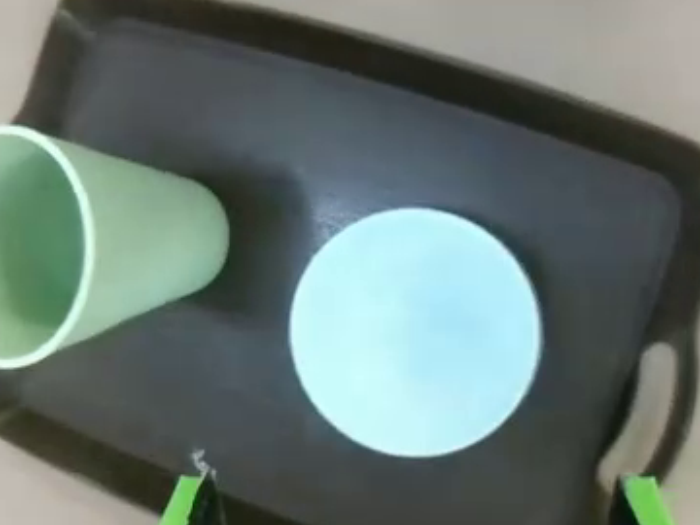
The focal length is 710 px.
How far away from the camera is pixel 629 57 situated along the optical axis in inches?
13.60

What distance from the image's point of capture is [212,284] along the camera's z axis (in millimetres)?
391

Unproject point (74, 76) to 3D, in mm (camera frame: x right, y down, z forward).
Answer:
(-170, -115, 405)

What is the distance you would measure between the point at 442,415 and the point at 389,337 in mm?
44

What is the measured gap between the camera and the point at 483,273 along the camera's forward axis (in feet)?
1.028

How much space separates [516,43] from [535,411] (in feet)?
0.645

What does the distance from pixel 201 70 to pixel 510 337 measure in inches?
8.90

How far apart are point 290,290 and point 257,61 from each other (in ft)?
0.422

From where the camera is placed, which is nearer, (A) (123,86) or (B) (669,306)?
(B) (669,306)

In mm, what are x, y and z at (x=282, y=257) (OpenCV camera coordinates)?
(-36, -3, 382)

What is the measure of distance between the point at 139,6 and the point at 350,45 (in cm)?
13.3

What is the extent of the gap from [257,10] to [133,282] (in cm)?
16.9

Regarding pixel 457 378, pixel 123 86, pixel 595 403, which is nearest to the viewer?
pixel 457 378

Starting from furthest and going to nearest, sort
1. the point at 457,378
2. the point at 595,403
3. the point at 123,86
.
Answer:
the point at 123,86, the point at 595,403, the point at 457,378

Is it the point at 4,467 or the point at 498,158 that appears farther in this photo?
the point at 4,467

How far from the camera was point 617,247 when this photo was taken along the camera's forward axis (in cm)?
34.9

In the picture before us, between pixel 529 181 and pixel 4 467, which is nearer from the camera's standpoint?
pixel 529 181

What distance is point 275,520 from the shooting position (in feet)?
1.276

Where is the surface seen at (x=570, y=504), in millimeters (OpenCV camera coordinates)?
(120, 132, 358)

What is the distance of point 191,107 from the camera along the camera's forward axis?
0.390 meters

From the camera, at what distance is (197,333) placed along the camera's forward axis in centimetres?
39.4

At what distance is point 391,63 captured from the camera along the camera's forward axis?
0.352 meters

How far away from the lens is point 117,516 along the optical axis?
41.9 centimetres
